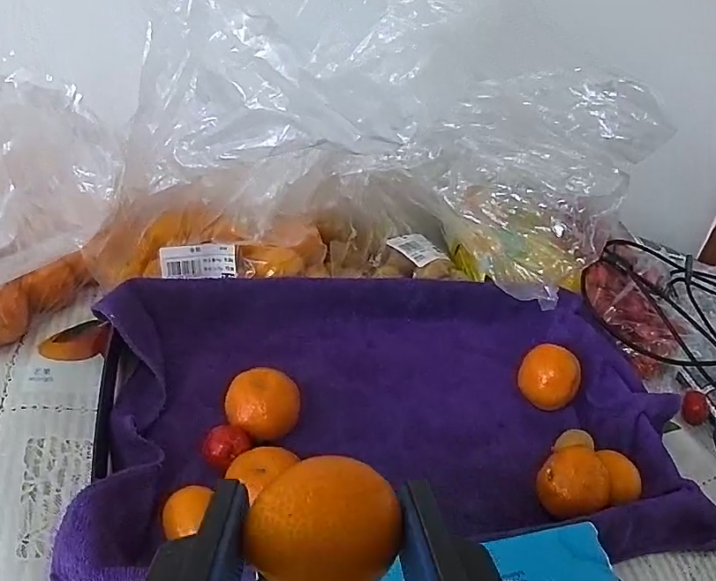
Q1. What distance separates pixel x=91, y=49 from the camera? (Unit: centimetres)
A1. 35.5 centimetres

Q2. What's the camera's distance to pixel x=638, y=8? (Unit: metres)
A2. 0.430 metres

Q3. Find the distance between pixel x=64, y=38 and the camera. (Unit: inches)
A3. 13.5 inches

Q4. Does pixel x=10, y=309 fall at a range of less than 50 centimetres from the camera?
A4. yes

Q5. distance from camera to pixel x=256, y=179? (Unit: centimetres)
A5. 32.7 centimetres

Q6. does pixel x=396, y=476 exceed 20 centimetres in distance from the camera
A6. yes

